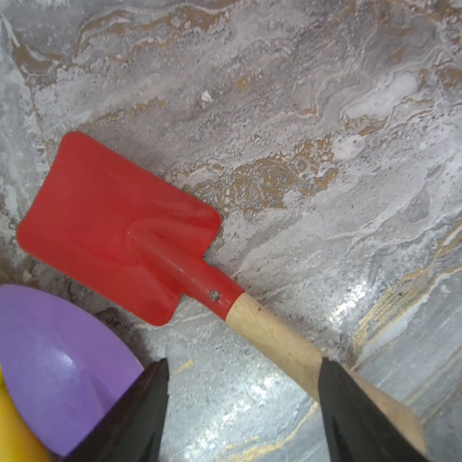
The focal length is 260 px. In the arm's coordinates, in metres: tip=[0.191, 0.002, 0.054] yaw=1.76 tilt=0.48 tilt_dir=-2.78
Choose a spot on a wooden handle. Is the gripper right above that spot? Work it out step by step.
Wooden handle: at (293, 353)
Going straight down, the gripper lands at: (253, 342)
Gap right in the image ≈ 0.018 m
Gap up in the image ≈ -0.002 m
Image right, in the arm's axes = (cos(yaw), sin(yaw)) = (cos(1.76), sin(1.76)) = (-0.188, 0.982)
Image up, in the arm's axes = (-sin(yaw), cos(yaw)) = (-0.982, -0.188)
Move = gap right × image right + gap up × image up = 0.018 × (-0.188, 0.982) + (-0.002) × (-0.982, -0.188) = (-0.001, 0.018) m
Goal = tip + move = (0.191, 0.002) + (-0.001, 0.018) = (0.190, 0.020) m
Length of the move = √((-0.001)² + 0.018²) = 0.018 m
Lined up (within 0.02 m)? 0.018 < 0.02, so yes
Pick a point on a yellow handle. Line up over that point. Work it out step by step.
Yellow handle: at (13, 445)
Going straight down, the gripper lands at: (253, 342)
Gap right in the image ≈ -0.130 m
Gap up in the image ≈ -0.060 m
Image right, in the arm's axes = (cos(yaw), sin(yaw)) = (cos(1.76), sin(1.76)) = (-0.188, 0.982)
Image up, in the arm's axes = (-sin(yaw), cos(yaw)) = (-0.982, -0.188)
Move = gap right × image right + gap up × image up = -0.130 × (-0.188, 0.982) + (-0.060) × (-0.982, -0.188) = (0.083, -0.116) m
Goal = tip + move = (0.191, 0.002) + (0.083, -0.116) = (0.274, -0.114) m
Length of the move = √(0.083² + (-0.116)²) = 0.143 m
Already lined up (within 0.02 m)? 0.143 ≥ 0.02, so no
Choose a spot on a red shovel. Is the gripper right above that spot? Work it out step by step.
Red shovel: at (111, 225)
Going straight down, the gripper lands at: (253, 342)
Gap right in the image ≈ -0.079 m
Gap up in the image ≈ 0.052 m
Image right, in the arm's axes = (cos(yaw), sin(yaw)) = (cos(1.76), sin(1.76)) = (-0.188, 0.982)
Image up, in the arm's axes = (-sin(yaw), cos(yaw)) = (-0.982, -0.188)
Move = gap right × image right + gap up × image up = -0.079 × (-0.188, 0.982) + 0.052 × (-0.982, -0.188) = (-0.036, -0.087) m
Goal = tip + move = (0.191, 0.002) + (-0.036, -0.087) = (0.155, -0.085) m
Length of the move = √((-0.036)² + (-0.087)²) = 0.094 m
Lined up (within 0.02 m)? 0.094 ≥ 0.02, so no
